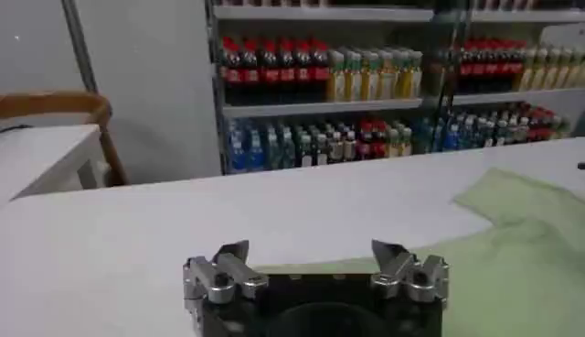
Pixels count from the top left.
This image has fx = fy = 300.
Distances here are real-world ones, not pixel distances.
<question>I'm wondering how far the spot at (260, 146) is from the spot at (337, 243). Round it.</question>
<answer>Straight line: 1.0 m.</answer>
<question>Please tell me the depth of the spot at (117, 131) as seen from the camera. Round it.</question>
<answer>Approximately 1.7 m.</answer>
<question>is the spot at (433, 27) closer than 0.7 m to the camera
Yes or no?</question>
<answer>no</answer>
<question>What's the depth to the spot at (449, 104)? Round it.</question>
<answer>About 1.3 m.</answer>
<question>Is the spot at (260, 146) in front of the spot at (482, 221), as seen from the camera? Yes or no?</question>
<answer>no</answer>
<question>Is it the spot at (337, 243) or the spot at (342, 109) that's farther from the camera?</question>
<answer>The spot at (342, 109), by depth.</answer>
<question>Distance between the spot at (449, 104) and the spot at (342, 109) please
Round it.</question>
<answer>I'd say 0.5 m.</answer>
